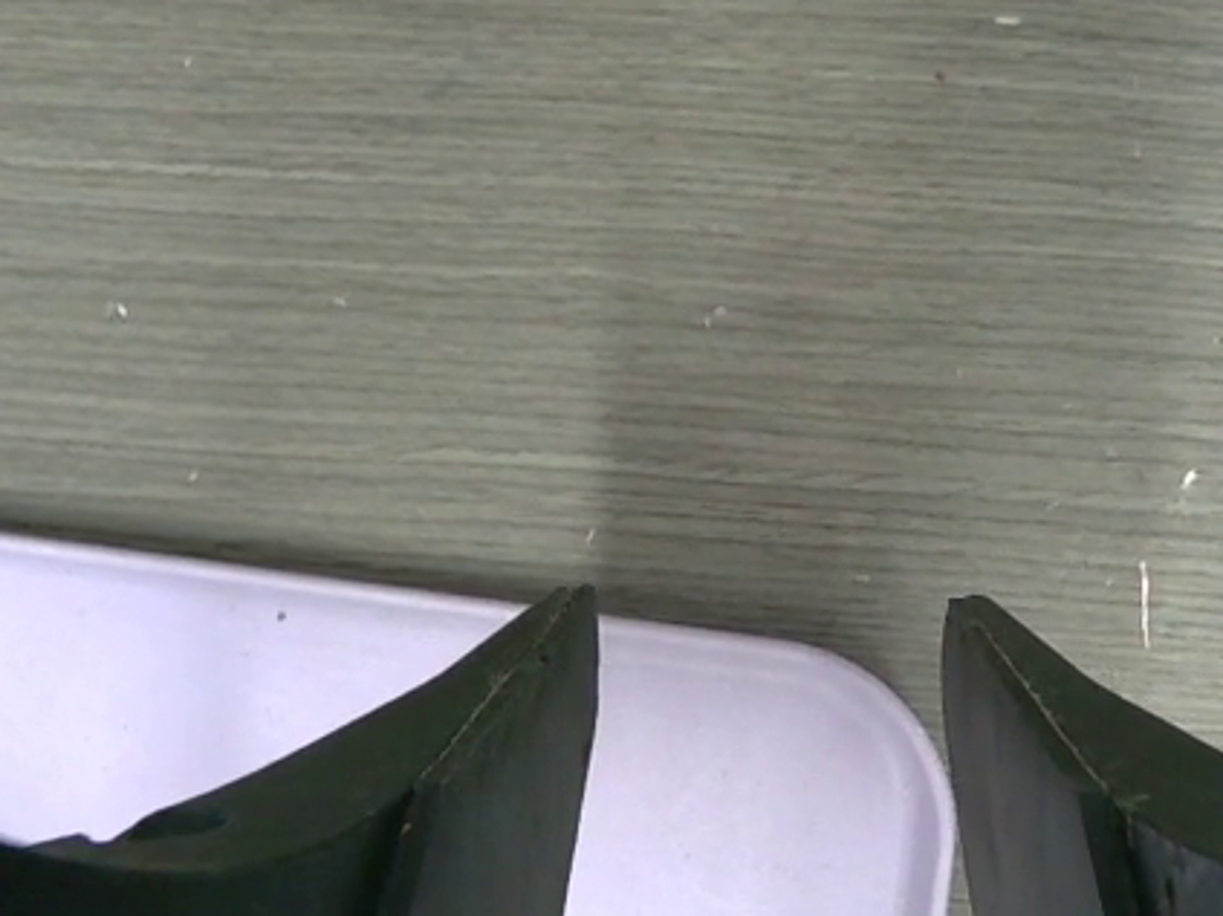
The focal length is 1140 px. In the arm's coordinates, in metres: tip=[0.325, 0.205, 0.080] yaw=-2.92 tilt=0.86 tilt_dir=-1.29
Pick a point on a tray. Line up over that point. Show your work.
Tray: at (62, 689)
Going straight down, the gripper lands at: (795, 574)
Offset right in the image: about -0.146 m
Offset up in the image: about -0.025 m
Image right, in the arm's axes = (cos(yaw), sin(yaw)) = (cos(-2.92), sin(-2.92)) = (-0.976, -0.220)
Image up, in the arm's axes = (-sin(yaw), cos(yaw)) = (0.220, -0.976)
Move = offset right * image right + offset up * image up = -0.146 * (-0.976, -0.220) + (-0.025) * (0.220, -0.976) = (0.137, 0.057) m
New position = tip + move = (0.325, 0.205) + (0.137, 0.057) = (0.462, 0.262) m
Length of the move = sqrt(0.137^2 + 0.057^2) = 0.148 m
Lined up before the move (within 0.02 m)? 0.148 >= 0.02, so no
